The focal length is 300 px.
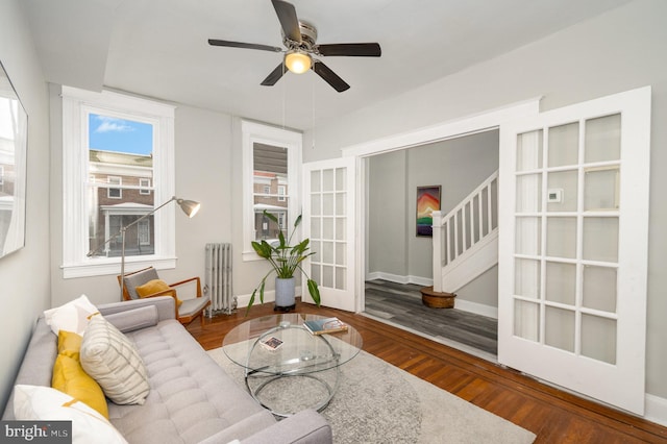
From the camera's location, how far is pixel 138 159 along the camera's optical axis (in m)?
3.68

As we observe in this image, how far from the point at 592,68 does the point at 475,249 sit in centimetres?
258

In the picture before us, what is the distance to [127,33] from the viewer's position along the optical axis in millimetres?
2439

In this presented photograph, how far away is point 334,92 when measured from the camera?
11.8ft

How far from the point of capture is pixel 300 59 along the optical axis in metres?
2.14

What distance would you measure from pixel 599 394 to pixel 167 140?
4.93 meters

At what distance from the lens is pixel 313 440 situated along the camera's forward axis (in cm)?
105

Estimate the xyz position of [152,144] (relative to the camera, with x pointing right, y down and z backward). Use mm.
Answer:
(-2281, -979, -3773)

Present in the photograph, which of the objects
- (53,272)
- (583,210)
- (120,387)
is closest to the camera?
(120,387)

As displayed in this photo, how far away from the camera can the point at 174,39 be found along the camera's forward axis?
98.9 inches

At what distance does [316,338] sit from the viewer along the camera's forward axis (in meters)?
2.55

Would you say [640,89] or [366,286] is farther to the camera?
[366,286]

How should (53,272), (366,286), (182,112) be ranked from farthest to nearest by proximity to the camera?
(366,286) → (182,112) → (53,272)

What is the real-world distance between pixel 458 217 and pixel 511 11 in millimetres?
3012

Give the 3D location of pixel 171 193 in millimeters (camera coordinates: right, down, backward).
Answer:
(-2070, -366, -3822)

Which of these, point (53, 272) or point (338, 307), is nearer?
point (53, 272)

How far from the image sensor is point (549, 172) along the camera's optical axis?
8.00 feet

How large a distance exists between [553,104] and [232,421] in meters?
3.12

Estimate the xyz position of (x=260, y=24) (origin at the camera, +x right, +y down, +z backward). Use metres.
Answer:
(-0.57, -1.53, -2.32)

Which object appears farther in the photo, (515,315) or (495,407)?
(515,315)

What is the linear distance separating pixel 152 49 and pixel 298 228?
303 centimetres

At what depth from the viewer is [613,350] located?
7.01ft

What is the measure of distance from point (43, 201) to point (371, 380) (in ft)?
10.8
